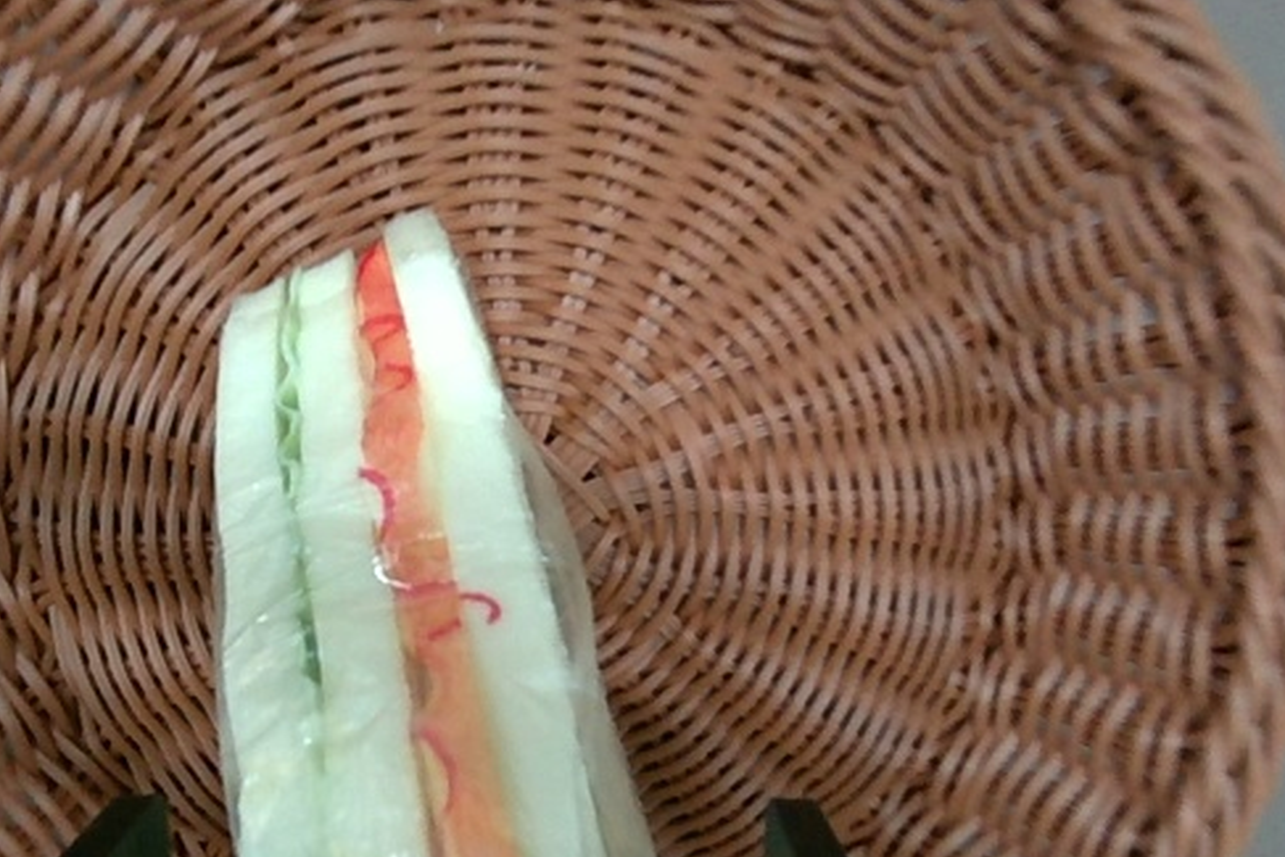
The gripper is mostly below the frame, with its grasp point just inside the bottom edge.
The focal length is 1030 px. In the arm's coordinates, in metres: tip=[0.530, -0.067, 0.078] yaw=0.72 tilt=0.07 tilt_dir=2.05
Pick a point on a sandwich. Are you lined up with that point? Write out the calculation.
Sandwich: at (426, 689)
Going straight down, the gripper lands at: (474, 818)
Error right in the picture ≈ -0.004 m
Error up in the picture ≈ 0.029 m
Picture right, in the arm's axes = (cos(yaw), sin(yaw)) = (cos(0.72), sin(0.72)) = (0.752, 0.659)
Picture up, in the arm's axes = (-sin(yaw), cos(yaw)) = (-0.659, 0.752)
Move = error right × picture right + error up × picture up = -0.004 × (0.752, 0.659) + 0.029 × (-0.659, 0.752) = (-0.022, 0.019) m
Target = tip + move = (0.530, -0.067) + (-0.022, 0.019) = (0.508, -0.048) m
Distance to move = √((-0.022)² + 0.019²) = 0.029 m
Lined up (within 0.02 m)? 0.029 ≥ 0.02, so no
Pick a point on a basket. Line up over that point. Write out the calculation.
Basket: at (940, 373)
Going straight down, the gripper lands at: (474, 818)
Error right in the picture ≈ 0.097 m
Error up in the picture ≈ 0.070 m
Picture right, in the arm's axes = (cos(yaw), sin(yaw)) = (cos(0.72), sin(0.72)) = (0.752, 0.659)
Picture up, in the arm's axes = (-sin(yaw), cos(yaw)) = (-0.659, 0.752)
Move = error right × picture right + error up × picture up = 0.097 × (0.752, 0.659) + 0.070 × (-0.659, 0.752) = (0.027, 0.117) m
Target = tip + move = (0.530, -0.067) + (0.027, 0.117) = (0.557, 0.050) m
Distance to move = √(0.027² + 0.117²) = 0.120 m
Lined up before the move (within 0.02 m)? 0.120 ≥ 0.02, so no
